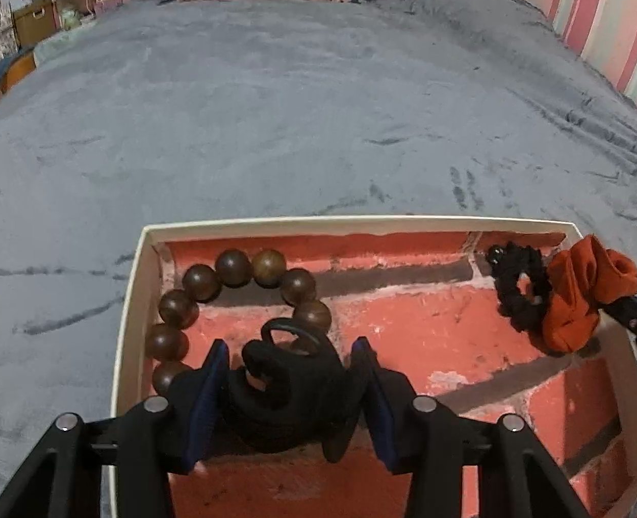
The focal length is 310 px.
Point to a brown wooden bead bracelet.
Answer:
(206, 281)

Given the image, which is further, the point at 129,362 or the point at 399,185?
the point at 399,185

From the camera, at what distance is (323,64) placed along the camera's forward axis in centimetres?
39.9

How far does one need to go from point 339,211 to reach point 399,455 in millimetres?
180

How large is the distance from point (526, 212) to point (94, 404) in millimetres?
375

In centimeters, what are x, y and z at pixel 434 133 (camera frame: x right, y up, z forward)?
(13.1, 13.7, 31.2)

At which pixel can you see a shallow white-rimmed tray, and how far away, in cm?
(132,295), 12.7 cm

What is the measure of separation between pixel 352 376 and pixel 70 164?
30.8cm

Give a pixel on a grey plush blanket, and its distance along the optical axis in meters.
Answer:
(266, 111), 0.296 meters

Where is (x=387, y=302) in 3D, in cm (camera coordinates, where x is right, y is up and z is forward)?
(4.1, -2.6, 18.1)

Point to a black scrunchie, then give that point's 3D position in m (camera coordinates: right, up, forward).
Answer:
(519, 287), at (0.152, -0.020, 0.202)

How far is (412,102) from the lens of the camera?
0.355m

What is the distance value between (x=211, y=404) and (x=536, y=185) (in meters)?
0.387

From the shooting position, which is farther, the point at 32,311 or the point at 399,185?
the point at 399,185

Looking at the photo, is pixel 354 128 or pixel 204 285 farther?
pixel 354 128

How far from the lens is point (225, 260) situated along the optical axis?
16.3cm

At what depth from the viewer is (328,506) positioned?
111mm

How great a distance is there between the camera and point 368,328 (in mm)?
169

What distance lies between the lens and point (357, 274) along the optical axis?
190 mm

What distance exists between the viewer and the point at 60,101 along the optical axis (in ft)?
0.988

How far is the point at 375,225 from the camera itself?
0.588ft
